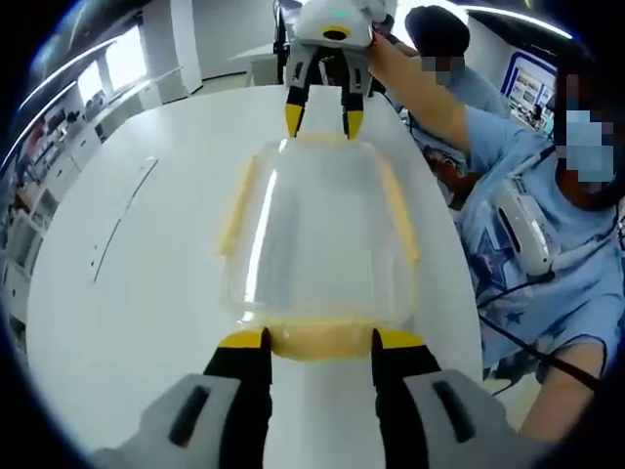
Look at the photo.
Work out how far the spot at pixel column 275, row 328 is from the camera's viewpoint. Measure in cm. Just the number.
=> 10.4
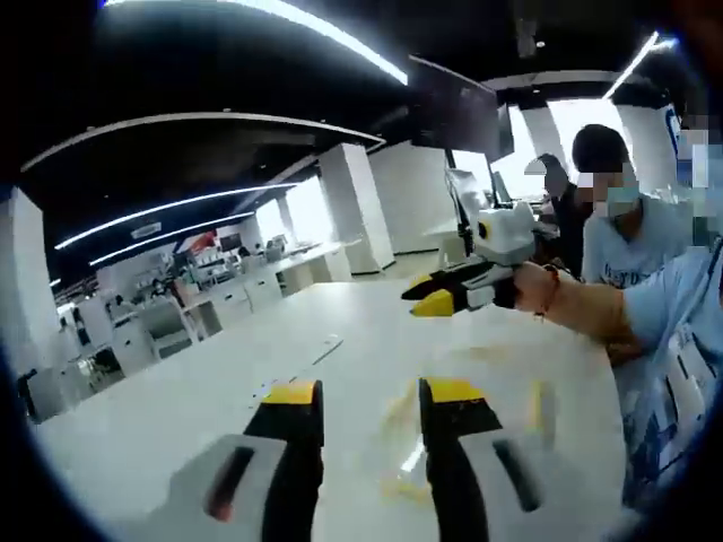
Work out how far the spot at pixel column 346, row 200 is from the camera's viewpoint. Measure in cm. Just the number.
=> 437.7
